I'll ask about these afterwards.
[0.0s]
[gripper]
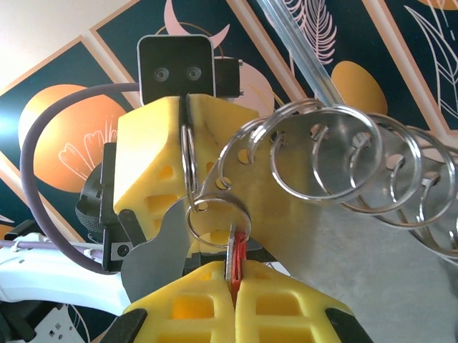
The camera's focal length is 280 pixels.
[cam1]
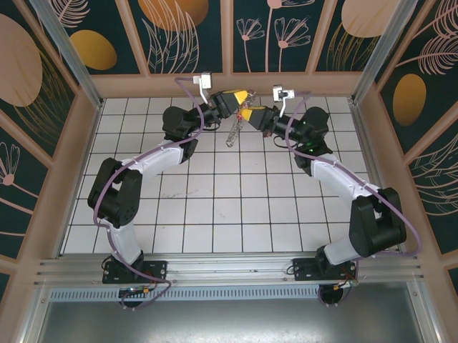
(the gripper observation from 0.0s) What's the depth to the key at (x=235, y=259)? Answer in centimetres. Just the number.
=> 8.3
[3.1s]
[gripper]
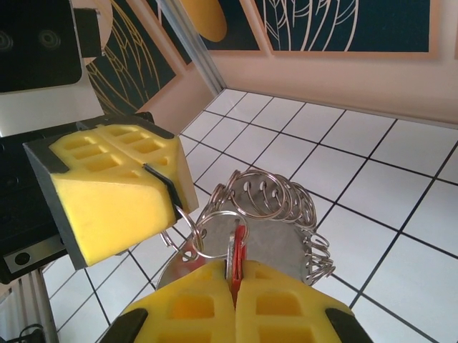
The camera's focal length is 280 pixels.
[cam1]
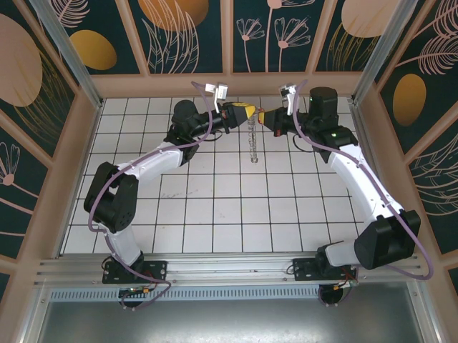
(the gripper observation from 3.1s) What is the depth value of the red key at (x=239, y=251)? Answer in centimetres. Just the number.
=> 8.7
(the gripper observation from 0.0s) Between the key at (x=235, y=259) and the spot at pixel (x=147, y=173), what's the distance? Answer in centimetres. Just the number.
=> 3.6
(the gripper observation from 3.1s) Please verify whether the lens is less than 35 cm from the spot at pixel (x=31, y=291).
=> No
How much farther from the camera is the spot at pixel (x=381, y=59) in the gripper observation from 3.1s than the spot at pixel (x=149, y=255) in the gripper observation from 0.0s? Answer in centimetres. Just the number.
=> 36.1
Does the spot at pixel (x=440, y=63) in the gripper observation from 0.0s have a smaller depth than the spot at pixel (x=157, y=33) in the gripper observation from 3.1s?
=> Yes
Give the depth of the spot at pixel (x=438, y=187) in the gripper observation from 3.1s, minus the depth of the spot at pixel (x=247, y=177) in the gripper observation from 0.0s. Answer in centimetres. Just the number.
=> 31.1
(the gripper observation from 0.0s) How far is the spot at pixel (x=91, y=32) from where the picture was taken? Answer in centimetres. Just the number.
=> 65.6
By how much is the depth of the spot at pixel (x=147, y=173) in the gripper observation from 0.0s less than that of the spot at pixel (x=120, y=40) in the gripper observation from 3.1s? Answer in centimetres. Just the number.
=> 61.8
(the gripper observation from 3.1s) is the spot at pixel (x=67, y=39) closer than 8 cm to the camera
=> No
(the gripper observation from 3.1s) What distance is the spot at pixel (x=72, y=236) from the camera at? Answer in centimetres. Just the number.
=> 9.7
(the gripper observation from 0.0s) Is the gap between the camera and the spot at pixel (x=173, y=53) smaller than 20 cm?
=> Yes
